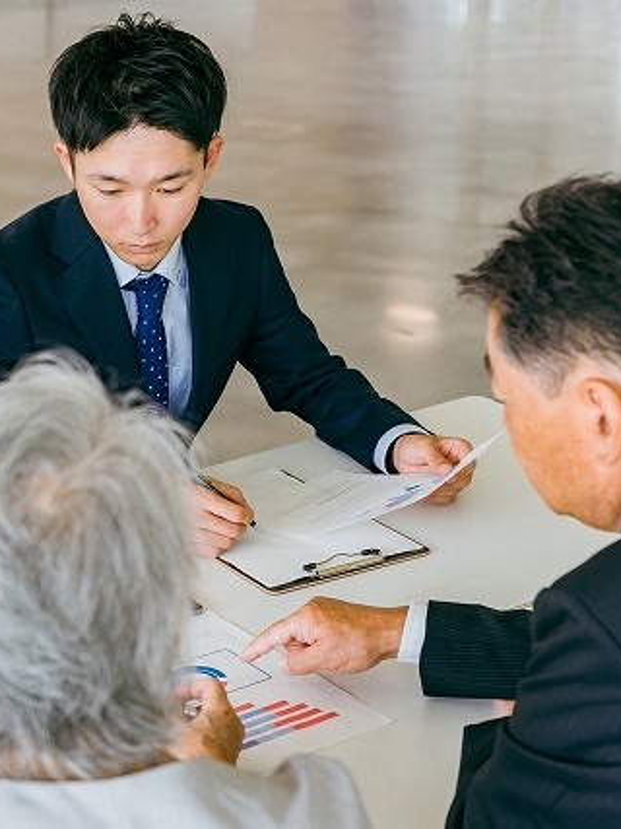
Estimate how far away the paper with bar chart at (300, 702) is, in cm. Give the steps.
Endpoints: (193, 615), (383, 727)
Physical span ~ 28.7 cm
Apparent span = sqrt((383 - 193)**2 + (727 - 615)**2) = 221 px
Focal length ~ 1620 px
Depth = focal length * physical span / apparent span = 1620 * 28.7 / 221 = 210.4 cm
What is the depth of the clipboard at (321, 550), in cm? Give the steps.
Endpoints: (241, 481), (397, 562)
Physical span ~ 27.6 cm
Apparent span = sqrt((397 - 241)**2 + (562 - 481)**2) = 176 px
Depth = focal length * physical span / apparent span = 1620 * 27.6 / 176 = 254.0 cm
